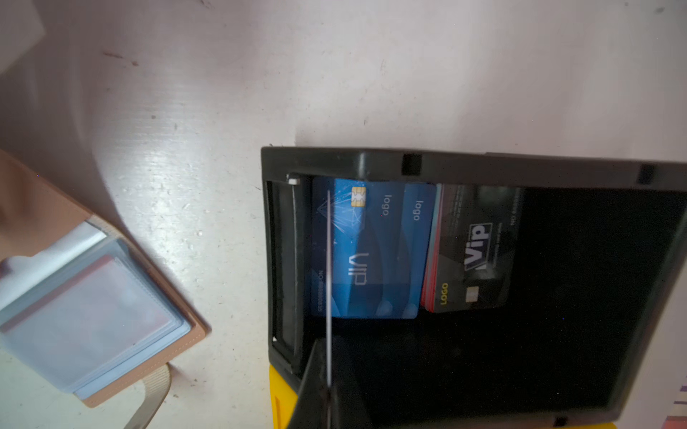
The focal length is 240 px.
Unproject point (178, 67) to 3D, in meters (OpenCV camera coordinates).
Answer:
(-0.084, -0.076, 0.132)

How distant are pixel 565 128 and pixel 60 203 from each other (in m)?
0.323

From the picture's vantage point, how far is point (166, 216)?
15.0cm

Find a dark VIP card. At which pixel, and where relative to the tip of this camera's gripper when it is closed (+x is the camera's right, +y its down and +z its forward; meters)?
(472,256), offset (0.093, -0.024, 0.062)

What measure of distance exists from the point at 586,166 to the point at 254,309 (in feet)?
0.614

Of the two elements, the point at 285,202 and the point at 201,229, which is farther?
the point at 201,229

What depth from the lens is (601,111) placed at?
0.533 ft

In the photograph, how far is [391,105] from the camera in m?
0.148

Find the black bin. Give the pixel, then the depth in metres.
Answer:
[483,164], 0.081 metres

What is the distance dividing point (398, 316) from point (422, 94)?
0.444ft

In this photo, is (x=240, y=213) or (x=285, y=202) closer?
(x=285, y=202)

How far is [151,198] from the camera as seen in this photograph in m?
0.147

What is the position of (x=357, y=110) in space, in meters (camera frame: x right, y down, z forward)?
(0.016, -0.059, 0.147)

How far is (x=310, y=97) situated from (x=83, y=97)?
0.124 metres

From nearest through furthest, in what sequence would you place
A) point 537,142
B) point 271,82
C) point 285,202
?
point 285,202 → point 271,82 → point 537,142

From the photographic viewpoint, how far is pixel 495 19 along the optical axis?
0.142 meters

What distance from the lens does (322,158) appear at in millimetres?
89

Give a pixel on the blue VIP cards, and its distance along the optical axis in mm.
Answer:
[371, 253], 149 mm

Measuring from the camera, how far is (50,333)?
0.492 ft

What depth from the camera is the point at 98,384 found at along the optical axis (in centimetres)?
16.5
